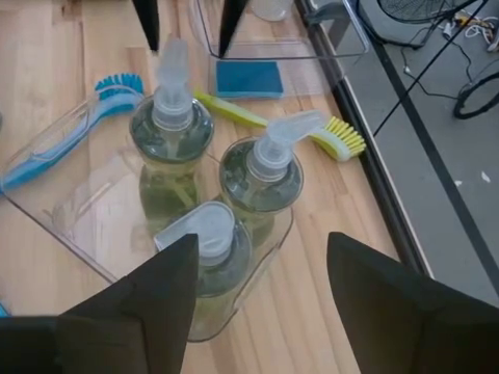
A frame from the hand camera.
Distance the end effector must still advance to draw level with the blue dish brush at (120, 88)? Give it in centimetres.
about 38.3 cm
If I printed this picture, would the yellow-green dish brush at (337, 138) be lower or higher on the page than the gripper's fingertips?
higher
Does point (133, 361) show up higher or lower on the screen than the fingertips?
lower
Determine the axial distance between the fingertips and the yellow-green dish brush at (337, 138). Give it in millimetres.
about 389 mm
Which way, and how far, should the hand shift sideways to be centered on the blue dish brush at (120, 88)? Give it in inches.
left 6.6 in
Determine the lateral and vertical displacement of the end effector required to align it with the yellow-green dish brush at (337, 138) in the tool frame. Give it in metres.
right 0.139 m, down 0.047 m
